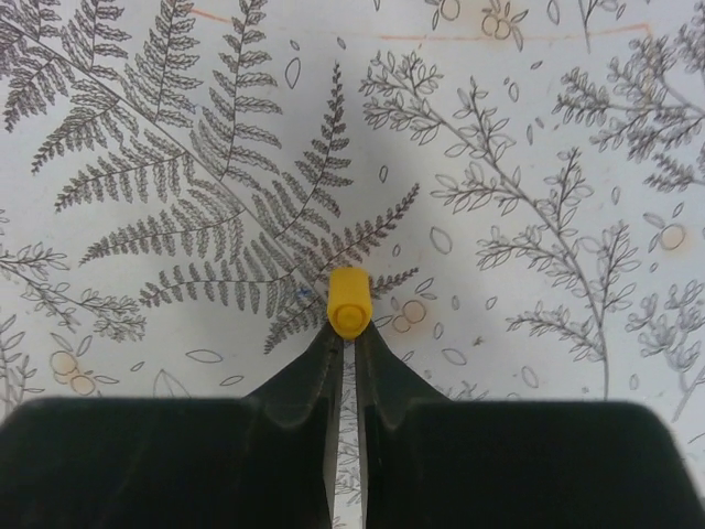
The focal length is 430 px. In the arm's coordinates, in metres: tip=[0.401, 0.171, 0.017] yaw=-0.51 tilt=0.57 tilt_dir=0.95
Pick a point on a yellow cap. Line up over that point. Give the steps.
Yellow cap: at (348, 291)
Spot straight below the gripper: (348, 320)
Error right in the image ≈ 0.000 m
Error up in the image ≈ 0.017 m
Image right, in the arm's axes = (cos(yaw), sin(yaw)) = (cos(-0.51), sin(-0.51)) = (0.873, -0.488)
Image up, in the arm's axes = (-sin(yaw), cos(yaw)) = (0.488, 0.873)
Move = error right * image right + error up * image up = 0.000 * (0.873, -0.488) + 0.017 * (0.488, 0.873) = (0.008, 0.015) m
New position = tip + move = (0.401, 0.171) + (0.008, 0.015) = (0.409, 0.186) m
Distance to move = sqrt(0.008^2 + 0.015^2) = 0.017 m
Lined up before the move (within 0.02 m)? 0.017 < 0.02, so yes
